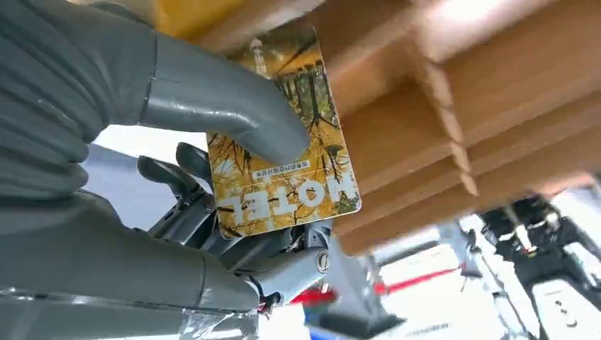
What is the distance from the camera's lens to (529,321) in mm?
1733

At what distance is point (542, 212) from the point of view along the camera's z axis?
1.833 metres

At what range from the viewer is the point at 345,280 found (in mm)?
1402
